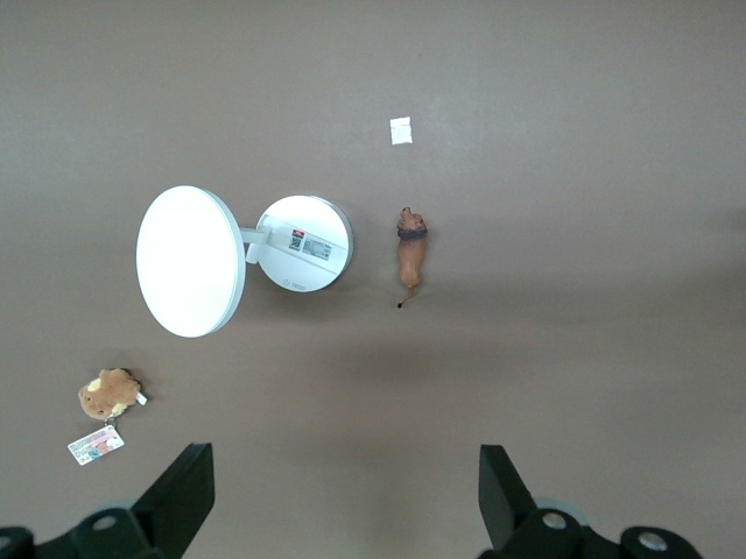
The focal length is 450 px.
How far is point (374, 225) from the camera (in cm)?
56.2
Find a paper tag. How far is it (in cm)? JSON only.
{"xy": [99, 443], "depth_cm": 66.8}
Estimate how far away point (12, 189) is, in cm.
60.9
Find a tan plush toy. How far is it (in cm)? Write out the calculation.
Pixel: (107, 395)
Edge pixels: (87, 414), (130, 375)
Apparent size = sqrt((130 - 87)^2 + (414 - 375)^2) = 58 px
Real size ≈ 7.9 cm
Distance = focal length * real size / apparent size = 450 * 7.9 / 58 = 61.3 cm
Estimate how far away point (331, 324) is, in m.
0.594
